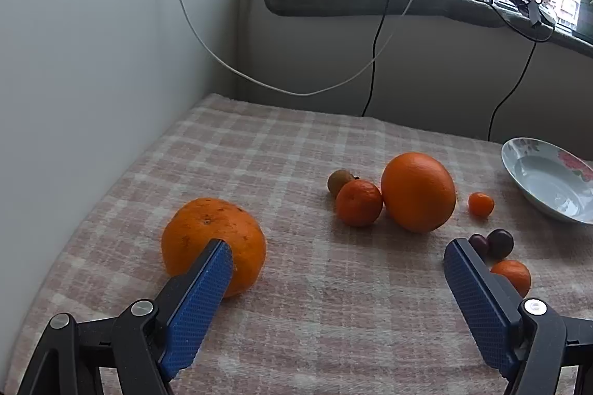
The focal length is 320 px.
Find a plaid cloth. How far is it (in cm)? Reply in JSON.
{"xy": [346, 370], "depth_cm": 16.5}
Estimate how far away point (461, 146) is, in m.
0.427
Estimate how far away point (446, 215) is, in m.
0.256
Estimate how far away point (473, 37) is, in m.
0.494
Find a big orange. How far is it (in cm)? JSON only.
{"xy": [418, 187], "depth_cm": 25.3}
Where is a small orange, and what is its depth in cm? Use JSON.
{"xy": [357, 199], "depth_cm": 26.8}
